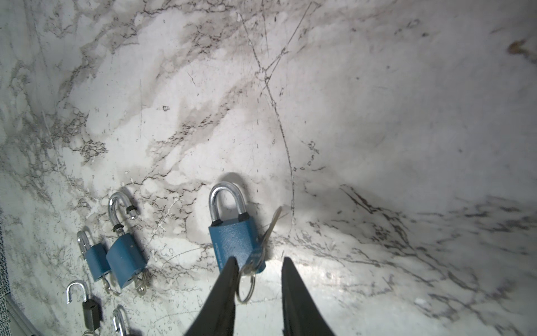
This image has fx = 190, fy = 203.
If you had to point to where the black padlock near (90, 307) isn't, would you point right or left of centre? right
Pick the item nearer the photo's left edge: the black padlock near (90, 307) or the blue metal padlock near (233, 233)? the black padlock
